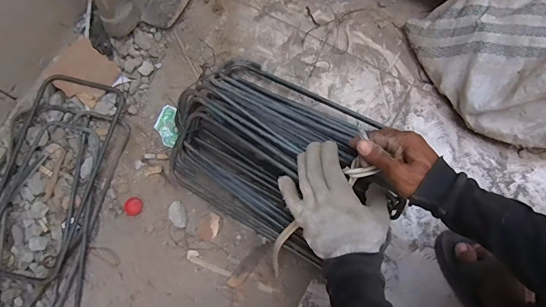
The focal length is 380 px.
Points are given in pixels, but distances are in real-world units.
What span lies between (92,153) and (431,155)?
0.572 metres

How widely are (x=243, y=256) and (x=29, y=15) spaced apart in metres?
0.557

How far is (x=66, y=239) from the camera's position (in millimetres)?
649

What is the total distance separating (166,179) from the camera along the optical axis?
0.689 m

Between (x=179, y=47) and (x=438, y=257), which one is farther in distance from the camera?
(x=179, y=47)

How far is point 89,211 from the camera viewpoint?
670 millimetres

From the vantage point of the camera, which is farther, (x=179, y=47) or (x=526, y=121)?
(x=179, y=47)

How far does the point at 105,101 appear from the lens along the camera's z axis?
0.713m

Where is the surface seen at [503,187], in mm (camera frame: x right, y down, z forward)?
(404, 59, 672)

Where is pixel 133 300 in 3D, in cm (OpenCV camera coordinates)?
(-23.1, 24.3, 64.2)

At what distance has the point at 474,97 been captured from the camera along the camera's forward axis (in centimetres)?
64.6

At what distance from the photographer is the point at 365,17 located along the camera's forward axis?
76.0cm

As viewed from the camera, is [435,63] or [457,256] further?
[435,63]

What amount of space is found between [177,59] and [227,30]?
11.6cm

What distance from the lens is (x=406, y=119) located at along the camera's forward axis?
0.710 m

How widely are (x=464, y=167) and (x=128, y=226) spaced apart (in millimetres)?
599

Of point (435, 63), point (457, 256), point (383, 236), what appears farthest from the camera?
point (435, 63)

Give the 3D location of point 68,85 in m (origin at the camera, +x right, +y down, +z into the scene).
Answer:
(-0.374, -0.124, 0.704)

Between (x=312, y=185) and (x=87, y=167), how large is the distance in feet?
1.401

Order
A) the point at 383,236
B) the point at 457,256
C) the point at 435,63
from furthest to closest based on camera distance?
the point at 435,63 → the point at 457,256 → the point at 383,236

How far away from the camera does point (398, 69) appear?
0.738 metres

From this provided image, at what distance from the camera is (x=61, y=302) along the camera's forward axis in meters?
0.635

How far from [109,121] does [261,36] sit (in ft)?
1.083
